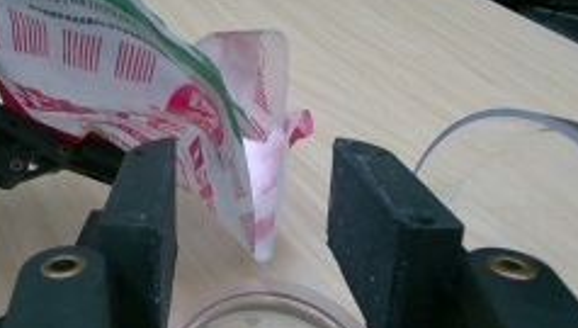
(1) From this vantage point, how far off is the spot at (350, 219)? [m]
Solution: ~0.097 metres
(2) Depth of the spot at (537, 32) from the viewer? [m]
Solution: ~0.514 metres
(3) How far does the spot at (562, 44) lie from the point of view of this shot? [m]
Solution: ~0.504 metres
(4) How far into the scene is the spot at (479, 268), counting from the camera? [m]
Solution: ~0.073 metres
